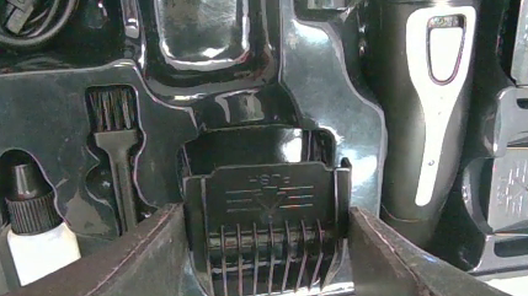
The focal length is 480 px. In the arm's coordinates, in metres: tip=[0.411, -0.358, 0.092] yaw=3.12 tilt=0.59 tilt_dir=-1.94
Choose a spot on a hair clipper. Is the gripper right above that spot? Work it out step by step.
Hair clipper: at (437, 44)
Going straight down, the gripper lands at: (266, 217)
Gap right in the image ~ 0.061 m
Gap up in the image ~ 0.050 m
Image right, in the arm's axes = (cos(yaw), sin(yaw)) = (cos(3.12), sin(3.12)) = (-1.000, 0.022)
Image up, in the arm's axes = (-sin(yaw), cos(yaw)) = (-0.022, -1.000)
Move = gap right * image right + gap up * image up = 0.061 * (-1.000, 0.022) + 0.050 * (-0.022, -1.000) = (-0.062, -0.049) m
New position = tip + move = (0.411, -0.358) + (-0.062, -0.049) = (0.349, -0.407) m
Distance to move = sqrt((-0.062)**2 + (-0.049)**2) = 0.079 m
Lined up (within 0.02 m)? 0.079 >= 0.02, so no
